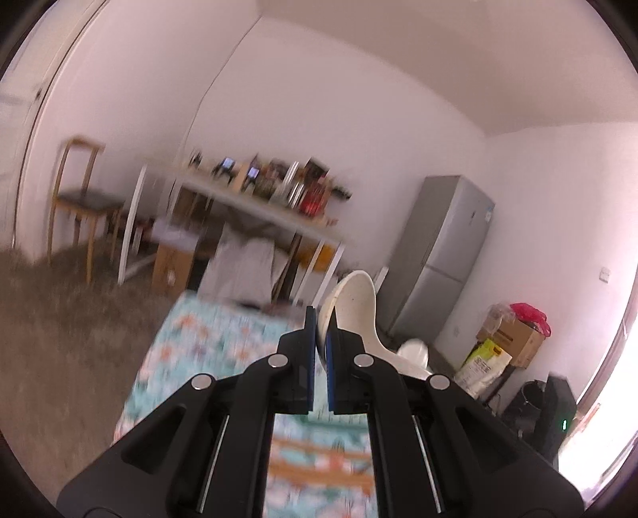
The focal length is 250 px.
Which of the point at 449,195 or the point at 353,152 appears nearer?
the point at 449,195

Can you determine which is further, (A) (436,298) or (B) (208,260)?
(A) (436,298)

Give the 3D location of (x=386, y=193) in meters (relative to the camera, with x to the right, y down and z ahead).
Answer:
(0.685, -0.632, 2.446)

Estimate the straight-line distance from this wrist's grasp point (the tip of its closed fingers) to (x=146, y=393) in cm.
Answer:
29.6

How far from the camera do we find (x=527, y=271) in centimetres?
156.2

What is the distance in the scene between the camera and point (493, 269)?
1953 millimetres

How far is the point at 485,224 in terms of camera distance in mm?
2029

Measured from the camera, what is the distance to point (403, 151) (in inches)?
93.99

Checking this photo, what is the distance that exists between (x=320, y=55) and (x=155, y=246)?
254.5 cm

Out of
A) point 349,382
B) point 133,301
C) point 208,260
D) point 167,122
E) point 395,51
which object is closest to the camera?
point 349,382

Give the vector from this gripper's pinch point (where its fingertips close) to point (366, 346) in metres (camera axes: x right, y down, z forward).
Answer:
(0.028, 0.021, 0.008)

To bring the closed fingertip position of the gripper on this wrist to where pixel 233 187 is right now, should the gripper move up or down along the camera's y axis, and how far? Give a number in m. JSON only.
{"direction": "up", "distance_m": 0.422}

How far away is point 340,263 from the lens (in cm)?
247.0

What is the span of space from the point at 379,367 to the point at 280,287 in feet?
5.92

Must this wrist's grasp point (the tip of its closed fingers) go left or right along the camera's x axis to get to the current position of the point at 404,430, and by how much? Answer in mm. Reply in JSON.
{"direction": "right", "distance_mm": 21}

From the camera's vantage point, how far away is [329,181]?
7.160 feet

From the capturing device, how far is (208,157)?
2122mm

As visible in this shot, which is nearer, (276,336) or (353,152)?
(276,336)

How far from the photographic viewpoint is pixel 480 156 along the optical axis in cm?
252.5

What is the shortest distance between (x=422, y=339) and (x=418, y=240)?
38.89 inches

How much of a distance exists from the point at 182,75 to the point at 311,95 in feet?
4.31

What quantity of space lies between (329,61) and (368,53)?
20.25 inches

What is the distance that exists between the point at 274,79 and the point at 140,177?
1.84 meters

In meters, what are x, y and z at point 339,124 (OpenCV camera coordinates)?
(0.197, -1.318, 2.238)

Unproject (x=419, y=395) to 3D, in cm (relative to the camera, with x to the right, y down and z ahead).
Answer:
(3.2, 4.5, 6.4)

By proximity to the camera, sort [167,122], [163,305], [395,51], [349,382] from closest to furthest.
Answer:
[349,382]
[163,305]
[167,122]
[395,51]

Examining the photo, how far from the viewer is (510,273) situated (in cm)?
173.9
